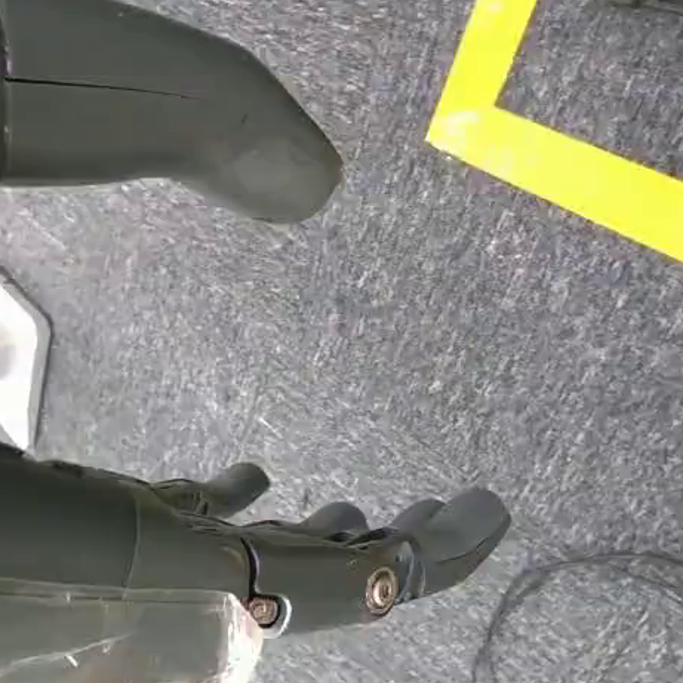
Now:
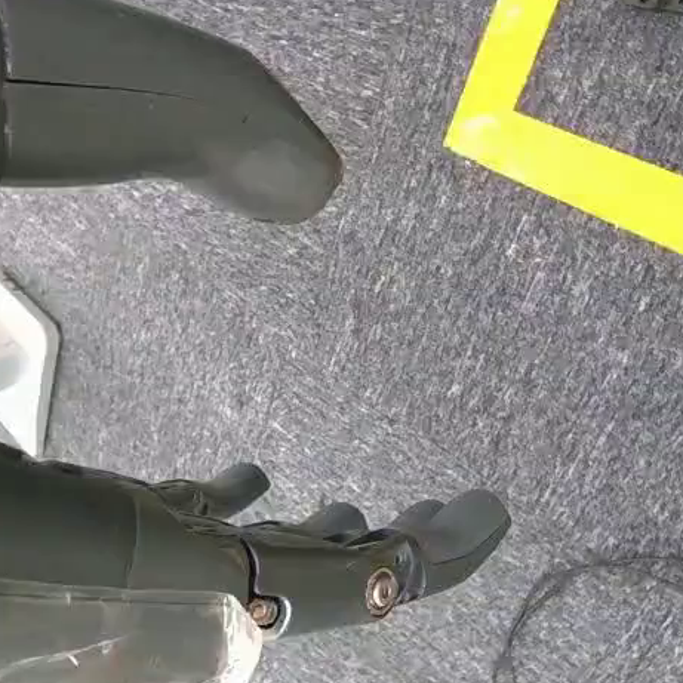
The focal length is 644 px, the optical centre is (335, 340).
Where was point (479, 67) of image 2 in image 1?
[460, 62]
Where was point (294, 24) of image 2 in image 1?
[279, 18]
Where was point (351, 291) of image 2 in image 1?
[335, 286]
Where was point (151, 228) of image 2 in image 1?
[140, 222]
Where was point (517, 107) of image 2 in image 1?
[498, 103]
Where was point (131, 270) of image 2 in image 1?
[119, 264]
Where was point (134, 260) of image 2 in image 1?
[122, 253]
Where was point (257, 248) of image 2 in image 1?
[242, 242]
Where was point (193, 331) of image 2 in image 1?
[180, 325]
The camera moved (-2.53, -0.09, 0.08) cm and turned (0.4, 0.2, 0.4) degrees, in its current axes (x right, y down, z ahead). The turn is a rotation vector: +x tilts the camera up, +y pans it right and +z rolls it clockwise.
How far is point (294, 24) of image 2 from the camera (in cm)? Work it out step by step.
Match in image 1: (279, 18)
Lens distortion: small
With the camera's turn undone = (279, 18) rotated by (-0.4, -0.2, -0.4) degrees = (275, 24)
Parallax in x = 275 - 294 = -19 px
Pixels from centre = 275 - 335 = -60 px
Depth = (focal length * move right - pixels from centre * move ahead) / parallax = (644 * (-2.53) - (-60) * 0.08) / (-19) = (-1629.32 - (-4.8)) / (-19) = -1624.52 / (-19) = 85.5 cm
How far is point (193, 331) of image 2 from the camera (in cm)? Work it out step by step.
Match in image 1: (180, 325)
Lens distortion: small
With the camera's turn undone = (180, 325) rotated by (-0.4, -0.2, -0.4) degrees = (178, 331)
Parallax in x = 178 - 193 = -15 px
Pixels from centre = 178 - 335 = -157 px
Depth = (focal length * move right - pixels from centre * move ahead) / parallax = (644 * (-2.53) - (-157) * 0.08) / (-15) = (-1629.32 - (-12.56)) / (-15) = -1616.76 / (-15) = 107.8 cm
